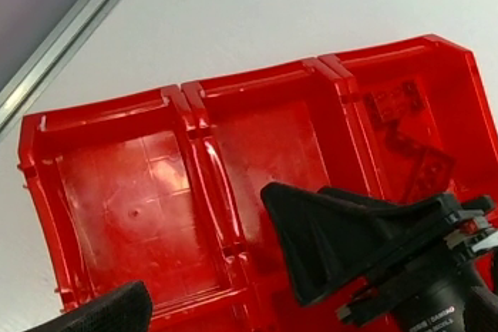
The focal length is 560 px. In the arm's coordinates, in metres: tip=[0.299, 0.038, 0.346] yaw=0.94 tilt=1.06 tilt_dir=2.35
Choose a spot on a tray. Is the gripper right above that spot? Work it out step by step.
Tray: pixel (44, 166)
Spot straight below the gripper: (222, 306)
Error right in the image: about -0.130 m
Error up in the image: about 0.100 m
Image right, in the arm's axes = (cos(yaw), sin(yaw)) = (cos(0.94), sin(0.94)) = (0.590, 0.808)
Image up, in the arm's axes = (-sin(yaw), cos(yaw)) = (-0.808, 0.590)
Move = error right * image right + error up * image up = -0.130 * (0.590, 0.808) + 0.100 * (-0.808, 0.590) = (-0.158, -0.046) m
Goal = tip + move = (0.299, 0.038) + (-0.158, -0.046) = (0.141, -0.008) m
Distance to move = sqrt((-0.158)^2 + (-0.046)^2) = 0.165 m
Lined up (within 0.02 m)? 0.165 >= 0.02, so no
